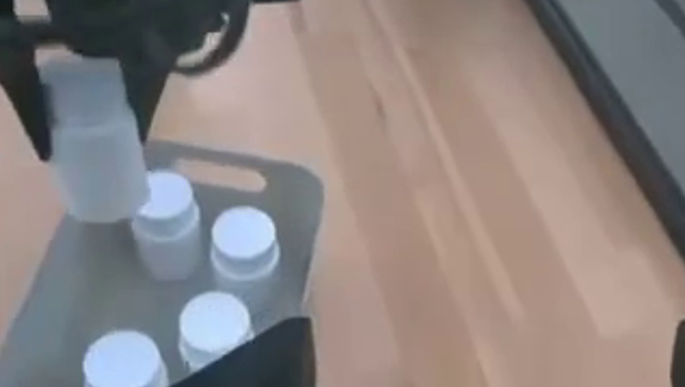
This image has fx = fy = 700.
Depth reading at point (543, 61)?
roughly 65.7cm
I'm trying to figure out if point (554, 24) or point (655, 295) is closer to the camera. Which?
point (655, 295)
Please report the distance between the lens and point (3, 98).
roughly 56.3cm
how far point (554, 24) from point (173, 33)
roughly 50.0cm
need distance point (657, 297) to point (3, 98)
roughly 51.6cm
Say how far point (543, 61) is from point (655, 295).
roughly 25.8cm
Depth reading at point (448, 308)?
roughly 48.3cm
